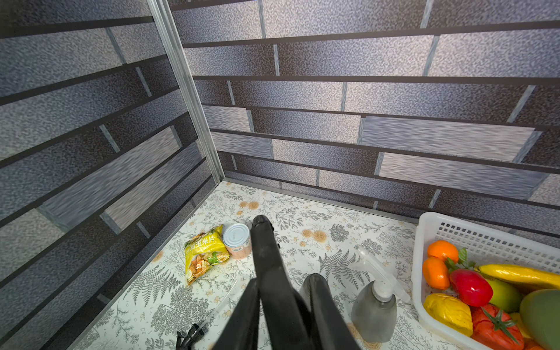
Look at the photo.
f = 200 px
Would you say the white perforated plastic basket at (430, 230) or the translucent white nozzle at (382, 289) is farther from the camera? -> white perforated plastic basket
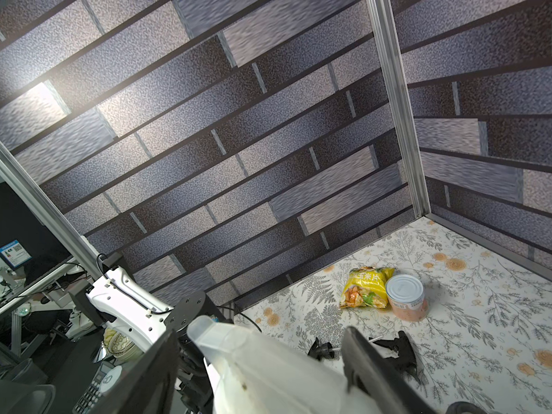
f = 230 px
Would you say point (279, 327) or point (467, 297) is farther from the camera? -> point (279, 327)
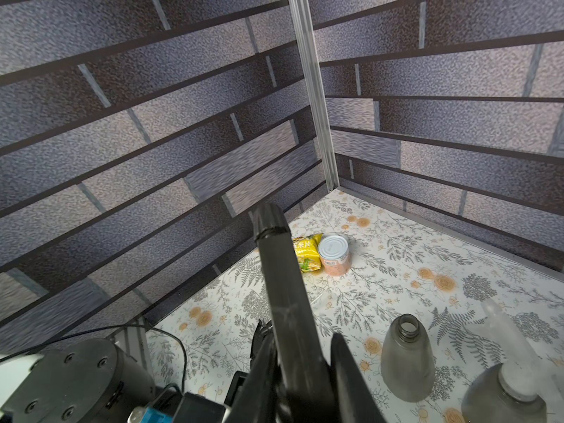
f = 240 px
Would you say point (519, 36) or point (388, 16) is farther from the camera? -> point (388, 16)
